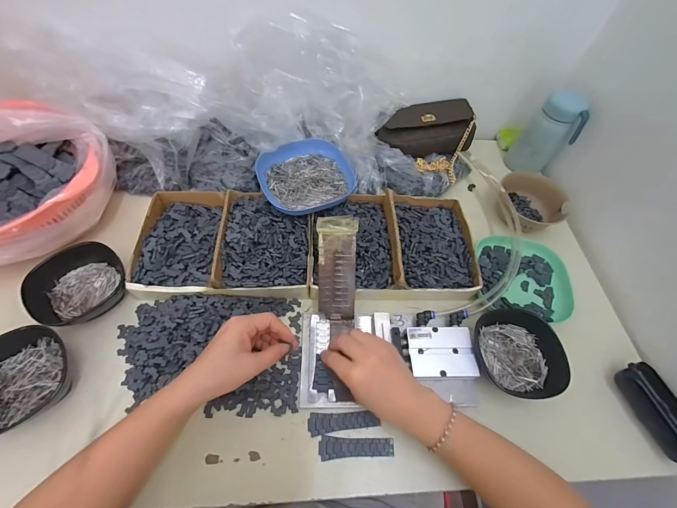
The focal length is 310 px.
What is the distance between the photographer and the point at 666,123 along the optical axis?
45.9 cm

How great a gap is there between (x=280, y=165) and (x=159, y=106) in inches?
7.15

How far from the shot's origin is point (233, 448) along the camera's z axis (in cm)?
35.2

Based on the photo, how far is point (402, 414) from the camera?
0.32 metres

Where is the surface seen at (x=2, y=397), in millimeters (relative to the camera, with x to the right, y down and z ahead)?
(-363, 155, 334)

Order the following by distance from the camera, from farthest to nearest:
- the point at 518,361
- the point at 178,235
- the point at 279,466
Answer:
the point at 178,235
the point at 518,361
the point at 279,466

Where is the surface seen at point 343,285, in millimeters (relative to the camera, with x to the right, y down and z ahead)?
(7, 41, 412)

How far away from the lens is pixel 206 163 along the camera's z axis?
0.51 metres

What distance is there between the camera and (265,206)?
1.560 ft

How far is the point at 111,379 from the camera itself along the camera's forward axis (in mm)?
394

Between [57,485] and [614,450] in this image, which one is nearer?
[57,485]

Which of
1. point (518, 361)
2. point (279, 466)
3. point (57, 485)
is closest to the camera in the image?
point (57, 485)

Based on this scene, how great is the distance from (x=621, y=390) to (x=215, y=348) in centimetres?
50.8

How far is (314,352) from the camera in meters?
0.39

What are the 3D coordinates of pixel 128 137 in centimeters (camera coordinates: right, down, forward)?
(-31.2, -17.3, 46.0)

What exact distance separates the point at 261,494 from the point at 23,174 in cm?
49.9

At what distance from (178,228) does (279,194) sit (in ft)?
0.53

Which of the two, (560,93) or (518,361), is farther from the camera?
(560,93)

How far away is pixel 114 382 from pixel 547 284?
0.62m

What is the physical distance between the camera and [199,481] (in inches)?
13.11

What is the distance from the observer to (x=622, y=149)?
20.25 inches

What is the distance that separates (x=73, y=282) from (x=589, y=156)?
859 millimetres

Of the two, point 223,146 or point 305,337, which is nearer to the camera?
point 305,337
